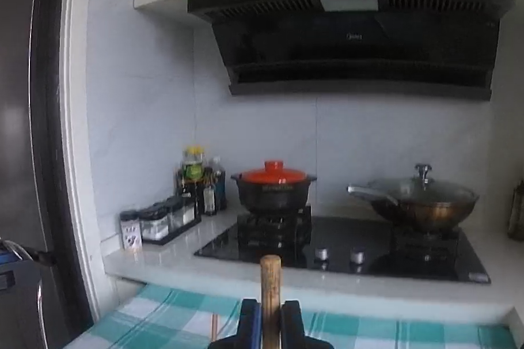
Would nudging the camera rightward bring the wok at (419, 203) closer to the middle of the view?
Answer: yes
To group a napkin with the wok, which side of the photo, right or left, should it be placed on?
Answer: right
